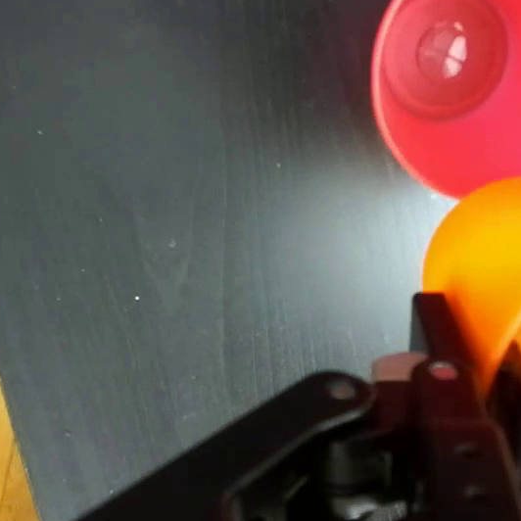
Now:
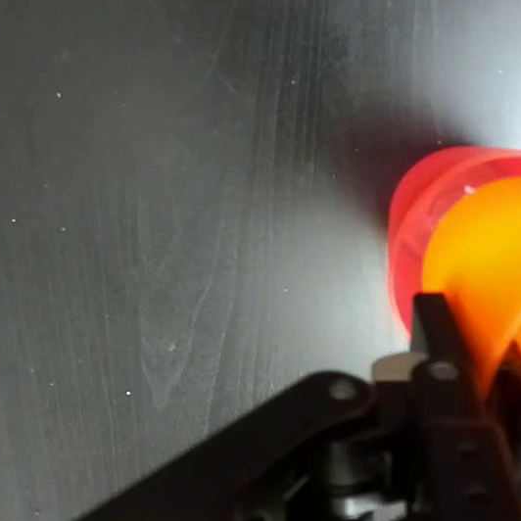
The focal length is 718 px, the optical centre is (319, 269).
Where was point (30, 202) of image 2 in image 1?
[2, 109]
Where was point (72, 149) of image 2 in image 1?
[34, 44]
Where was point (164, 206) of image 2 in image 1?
[139, 92]
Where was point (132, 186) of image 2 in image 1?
[103, 76]
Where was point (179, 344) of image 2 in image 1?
[180, 239]
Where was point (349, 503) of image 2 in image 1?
moved
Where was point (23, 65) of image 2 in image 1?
out of view
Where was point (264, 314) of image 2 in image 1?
[262, 195]
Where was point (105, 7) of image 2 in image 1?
out of view
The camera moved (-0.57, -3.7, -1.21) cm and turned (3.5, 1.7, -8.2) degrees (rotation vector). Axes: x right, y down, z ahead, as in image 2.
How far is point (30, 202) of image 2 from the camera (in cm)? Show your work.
Match in image 1: (2, 109)
Lens distortion: small
Without the rotation = (2, 109) rotated by (-3.5, -1.7, 8.2) degrees = (4, 108)
Parallax in y = 108 − 202 = -94 px
Pixels from centre = 108 − 269 = -161 px
Depth = (focal length × move down − pixels from centre × move ahead) ÷ parallax = (718 × (-3.7) − (-161) × (-1.21)) ÷ (-94) = (-2656.6 − 194.81) ÷ (-94) = -2851.41 ÷ (-94) = 30.3 cm
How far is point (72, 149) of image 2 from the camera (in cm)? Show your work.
Match in image 1: (34, 44)
Lens distortion: small
Without the rotation = (34, 44) rotated by (-3.5, -1.7, 8.2) degrees = (47, 50)
Parallax in y = 50 − 149 = -99 px
Pixels from centre = 50 − 269 = -219 px
Depth = (focal length × move down − pixels from centre × move ahead) ÷ parallax = (718 × (-3.7) − (-219) × (-1.21)) ÷ (-99) = (-2656.6 − 264.99) ÷ (-99) = -2921.59 ÷ (-99) = 29.5 cm
